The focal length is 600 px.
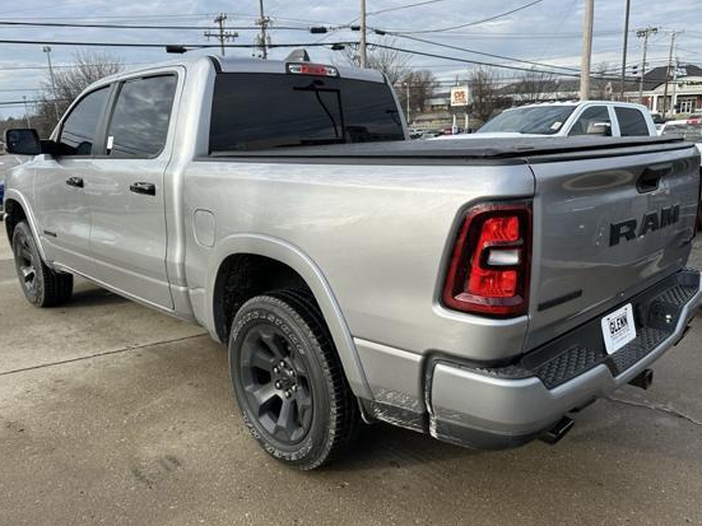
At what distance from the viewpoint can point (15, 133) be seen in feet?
14.4

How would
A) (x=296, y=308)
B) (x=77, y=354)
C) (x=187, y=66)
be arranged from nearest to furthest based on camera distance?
(x=296, y=308)
(x=187, y=66)
(x=77, y=354)

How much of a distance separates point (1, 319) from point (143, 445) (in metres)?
2.95

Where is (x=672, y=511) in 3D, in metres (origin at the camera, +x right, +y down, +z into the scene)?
(1.34, 1.03, 2.50)

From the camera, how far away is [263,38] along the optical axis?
139 ft

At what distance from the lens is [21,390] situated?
3.74m

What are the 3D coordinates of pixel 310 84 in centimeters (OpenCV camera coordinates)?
(-26, -112, 372)

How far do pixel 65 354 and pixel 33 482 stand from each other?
170 cm

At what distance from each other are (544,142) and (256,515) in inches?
80.5

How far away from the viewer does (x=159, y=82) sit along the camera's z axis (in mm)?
3465

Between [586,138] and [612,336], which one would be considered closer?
[612,336]

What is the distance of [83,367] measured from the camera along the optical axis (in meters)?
4.09

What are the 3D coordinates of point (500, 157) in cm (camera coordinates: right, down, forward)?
(48, -34, 193)

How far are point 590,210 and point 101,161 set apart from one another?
3.06 metres

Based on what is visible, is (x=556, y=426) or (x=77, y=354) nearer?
(x=556, y=426)

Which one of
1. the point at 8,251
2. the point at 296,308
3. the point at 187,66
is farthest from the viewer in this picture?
the point at 8,251

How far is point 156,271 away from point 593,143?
7.81ft

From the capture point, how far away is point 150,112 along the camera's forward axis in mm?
3498

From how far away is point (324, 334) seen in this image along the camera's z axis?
248cm

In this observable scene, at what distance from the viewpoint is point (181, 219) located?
3108mm

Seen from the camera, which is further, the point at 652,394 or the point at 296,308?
the point at 652,394

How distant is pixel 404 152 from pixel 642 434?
6.65ft

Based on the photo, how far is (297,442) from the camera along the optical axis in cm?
270
